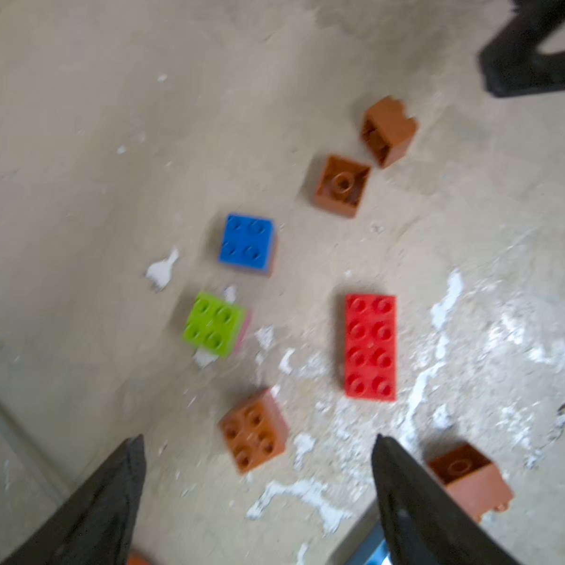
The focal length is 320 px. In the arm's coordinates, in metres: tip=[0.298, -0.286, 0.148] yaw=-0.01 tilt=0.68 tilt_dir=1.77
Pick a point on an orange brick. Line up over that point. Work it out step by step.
Orange brick: pixel (254, 428)
Where the gripper would land: (295, 390)
Offset right in the picture ≈ -0.023 m
Offset up in the picture ≈ -0.016 m
Picture right, in the arm's axes = (cos(yaw), sin(yaw)) = (cos(-0.01), sin(-0.01)) = (1.000, -0.010)
Picture up, in the arm's axes = (-sin(yaw), cos(yaw)) = (0.010, 1.000)
Move = offset right · picture right + offset up · picture up = -0.023 · (1.000, -0.010) + (-0.016) · (0.010, 1.000) = (-0.023, -0.016) m
Target = tip + move = (0.298, -0.286) + (-0.023, -0.016) = (0.275, -0.302) m
Distance to move = √((-0.023)² + (-0.016)²) = 0.028 m
Lined up already (within 0.02 m)? 0.028 ≥ 0.02, so no
